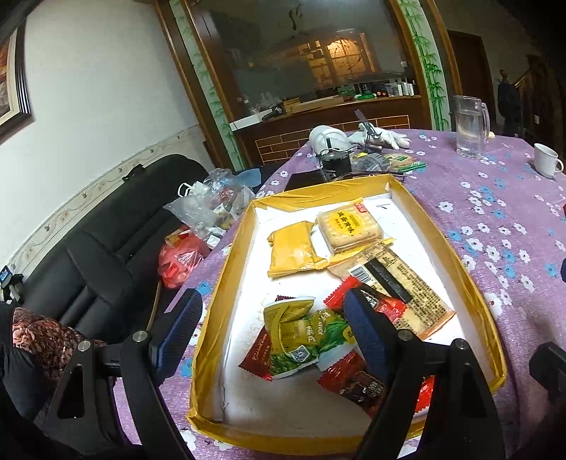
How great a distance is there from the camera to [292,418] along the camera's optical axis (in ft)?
0.398

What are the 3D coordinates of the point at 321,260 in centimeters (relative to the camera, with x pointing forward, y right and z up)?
(23.4, 5.3, -3.1)

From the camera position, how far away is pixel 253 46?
112.8cm

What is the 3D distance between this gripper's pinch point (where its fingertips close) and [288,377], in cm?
9.1

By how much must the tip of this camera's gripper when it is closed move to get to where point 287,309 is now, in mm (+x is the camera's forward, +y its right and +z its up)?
(35, 12, -27)

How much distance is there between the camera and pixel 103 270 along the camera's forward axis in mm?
742

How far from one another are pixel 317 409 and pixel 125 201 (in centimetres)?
119.4

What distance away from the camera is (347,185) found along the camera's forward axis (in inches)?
12.45

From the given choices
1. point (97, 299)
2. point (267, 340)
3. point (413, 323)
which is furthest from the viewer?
point (97, 299)

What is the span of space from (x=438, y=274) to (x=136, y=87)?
1848 mm

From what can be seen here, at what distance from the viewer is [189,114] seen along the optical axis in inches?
63.03

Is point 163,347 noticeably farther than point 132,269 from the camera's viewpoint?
No

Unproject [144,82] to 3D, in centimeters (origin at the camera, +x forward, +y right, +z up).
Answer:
(115.0, -96.8, 113.3)

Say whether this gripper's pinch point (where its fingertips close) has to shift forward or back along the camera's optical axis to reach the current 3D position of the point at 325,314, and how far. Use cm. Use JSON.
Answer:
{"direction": "forward", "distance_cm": 2.8}

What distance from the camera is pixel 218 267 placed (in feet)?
0.974

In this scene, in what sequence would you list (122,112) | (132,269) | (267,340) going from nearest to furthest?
(267,340) < (132,269) < (122,112)

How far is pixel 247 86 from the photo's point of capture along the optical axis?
53.18 inches

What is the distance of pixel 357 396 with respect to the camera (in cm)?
11.2

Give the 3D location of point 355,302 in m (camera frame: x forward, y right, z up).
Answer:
(0.100, 0.042, -0.035)

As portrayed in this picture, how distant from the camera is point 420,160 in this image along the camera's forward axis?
381 mm

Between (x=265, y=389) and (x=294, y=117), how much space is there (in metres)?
1.300

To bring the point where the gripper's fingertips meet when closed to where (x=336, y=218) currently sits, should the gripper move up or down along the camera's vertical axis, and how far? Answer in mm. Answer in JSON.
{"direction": "up", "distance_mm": 53}

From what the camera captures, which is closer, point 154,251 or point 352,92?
point 154,251

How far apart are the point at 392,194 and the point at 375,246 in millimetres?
142

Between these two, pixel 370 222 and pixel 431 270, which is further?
pixel 370 222

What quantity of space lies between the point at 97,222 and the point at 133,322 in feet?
1.647

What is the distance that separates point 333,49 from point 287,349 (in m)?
1.572
